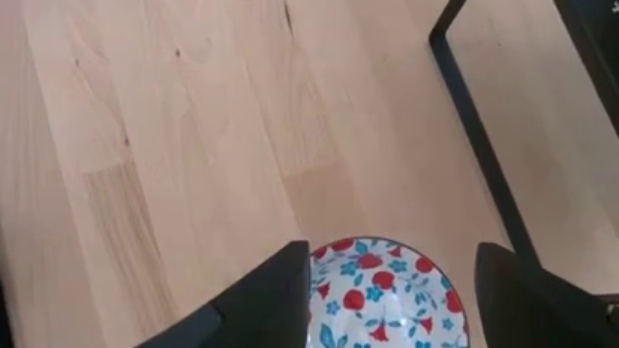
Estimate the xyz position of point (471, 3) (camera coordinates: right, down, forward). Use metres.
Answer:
(0.139, -0.145, 0.405)

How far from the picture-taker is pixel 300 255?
94 millimetres

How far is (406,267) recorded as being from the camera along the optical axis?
0.302 m

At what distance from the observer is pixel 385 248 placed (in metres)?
0.294

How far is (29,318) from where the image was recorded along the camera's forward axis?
320 mm

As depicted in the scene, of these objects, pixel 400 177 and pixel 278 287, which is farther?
pixel 400 177

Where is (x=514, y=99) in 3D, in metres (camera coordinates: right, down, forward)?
(0.168, -0.061, 0.384)

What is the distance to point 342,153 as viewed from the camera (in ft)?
1.188

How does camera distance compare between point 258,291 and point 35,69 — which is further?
point 35,69

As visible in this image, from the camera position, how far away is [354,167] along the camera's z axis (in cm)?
36.0

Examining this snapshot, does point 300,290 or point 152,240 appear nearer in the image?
point 300,290

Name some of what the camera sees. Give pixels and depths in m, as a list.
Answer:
- floral bowl (382,324): 0.321 m

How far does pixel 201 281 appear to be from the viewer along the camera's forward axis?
13.06 inches

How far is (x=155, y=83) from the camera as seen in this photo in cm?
36.6

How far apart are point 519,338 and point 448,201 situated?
0.937 ft

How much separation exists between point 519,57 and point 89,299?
1.223ft

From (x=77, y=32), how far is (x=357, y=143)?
221 mm

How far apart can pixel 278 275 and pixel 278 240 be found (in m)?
0.260
